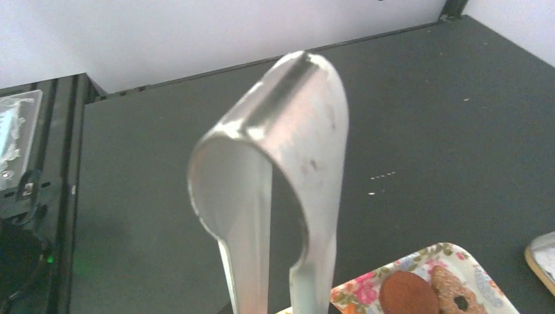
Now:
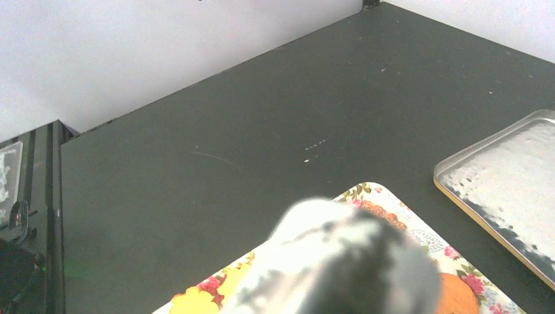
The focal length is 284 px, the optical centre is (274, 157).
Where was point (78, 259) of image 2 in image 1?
[90, 255]
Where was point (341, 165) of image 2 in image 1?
[413, 209]
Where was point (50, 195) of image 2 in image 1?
[65, 164]
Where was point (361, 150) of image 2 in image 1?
[437, 195]
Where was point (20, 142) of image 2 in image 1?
[39, 90]
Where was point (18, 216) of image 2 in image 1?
[28, 185]
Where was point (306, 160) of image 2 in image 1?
[371, 193]
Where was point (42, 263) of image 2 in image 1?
[48, 253]
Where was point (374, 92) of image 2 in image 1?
[454, 125]
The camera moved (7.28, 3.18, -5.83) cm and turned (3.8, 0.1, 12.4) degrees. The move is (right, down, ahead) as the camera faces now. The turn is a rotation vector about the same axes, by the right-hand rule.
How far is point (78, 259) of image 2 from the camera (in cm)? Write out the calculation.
Same point in image 1: (90, 255)
Lens distortion: small
With the camera's turn undone = (90, 255) rotated by (-3.8, -0.1, -12.4) degrees = (112, 316)
Disparity in y = 316 - 259 = 57 px
Pixels from centre = 316 - 157 = 159 px
Depth = (focal length × move down - pixels from centre × move ahead) / disparity = (284 × 3.18 - 159 × (-5.83)) / 57 = (903.12 - (-926.97)) / 57 = 1830.09 / 57 = 32.1 cm
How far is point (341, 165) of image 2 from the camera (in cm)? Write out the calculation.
Same point in image 1: (413, 209)
Lens distortion: small
With the camera's turn undone = (413, 209) rotated by (-3.8, -0.1, -12.4) degrees = (424, 197)
Disparity in x = 424 - 341 = 83 px
Pixels from centre = 424 - 274 = 150 px
Depth = (focal length × move right - pixels from centre × move ahead) / disparity = (284 × 7.28 - 150 × (-5.83)) / 83 = (2067.52 - (-874.5)) / 83 = 2942.02 / 83 = 35.4 cm
